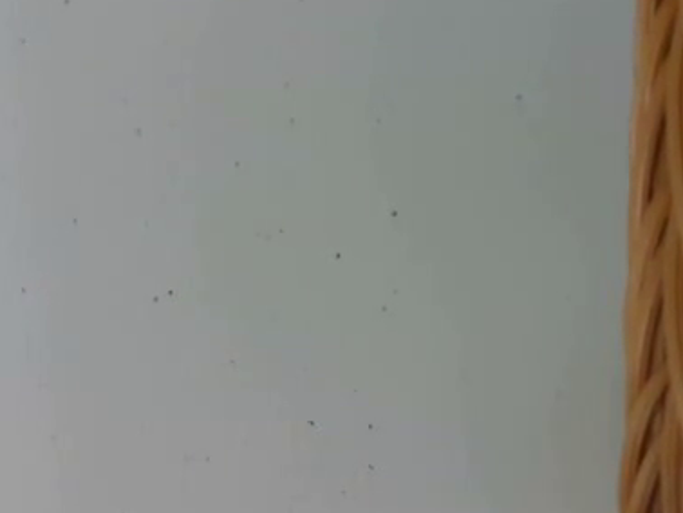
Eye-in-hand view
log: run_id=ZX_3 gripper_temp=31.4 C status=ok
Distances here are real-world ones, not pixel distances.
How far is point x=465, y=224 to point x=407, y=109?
26 millimeters
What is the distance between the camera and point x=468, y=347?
223 millimeters
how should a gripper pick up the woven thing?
grip the rim gently, don't crush the weave
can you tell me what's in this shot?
a plain pale grey surface dotted with small dark specks, with a strip of brown woven wicker running down one side.
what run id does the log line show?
the run id is ZX_3.
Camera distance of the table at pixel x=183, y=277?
209 millimeters
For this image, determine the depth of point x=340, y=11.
225 millimeters
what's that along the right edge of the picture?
it's the edge of something woven in a tan, wicker-like material, probably a basket.
